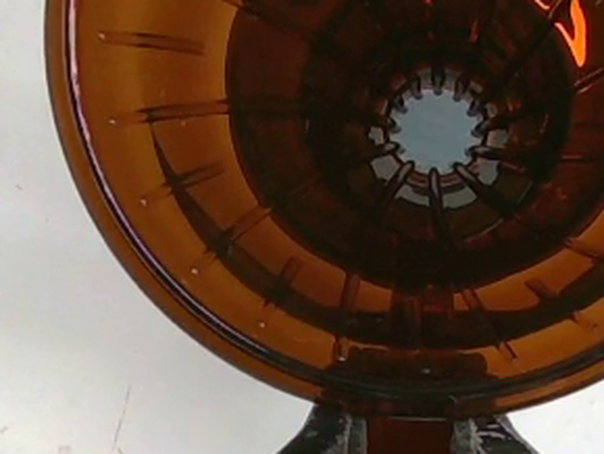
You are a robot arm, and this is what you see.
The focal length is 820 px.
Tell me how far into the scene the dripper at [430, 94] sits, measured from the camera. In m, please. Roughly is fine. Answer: 0.19 metres or so.
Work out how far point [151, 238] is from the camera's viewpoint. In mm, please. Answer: It's roughly 122 millimetres from the lens.
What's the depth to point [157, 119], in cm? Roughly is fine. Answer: It's 14 centimetres away.
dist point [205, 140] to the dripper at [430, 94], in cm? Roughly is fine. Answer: Around 6 centimetres, point to point.
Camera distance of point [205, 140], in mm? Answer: Point [205, 140] sits about 145 millimetres away.
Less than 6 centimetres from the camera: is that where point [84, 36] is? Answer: No
